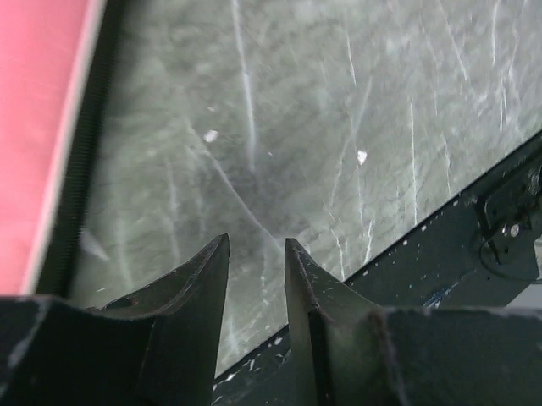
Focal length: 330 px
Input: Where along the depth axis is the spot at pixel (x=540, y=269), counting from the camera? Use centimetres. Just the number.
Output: 31.8
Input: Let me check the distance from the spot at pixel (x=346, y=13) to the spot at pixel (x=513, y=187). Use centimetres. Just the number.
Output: 20.6
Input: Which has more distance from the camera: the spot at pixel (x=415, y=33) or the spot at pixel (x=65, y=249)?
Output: spot at pixel (x=415, y=33)
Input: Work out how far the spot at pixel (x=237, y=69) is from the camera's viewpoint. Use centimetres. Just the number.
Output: 19.4
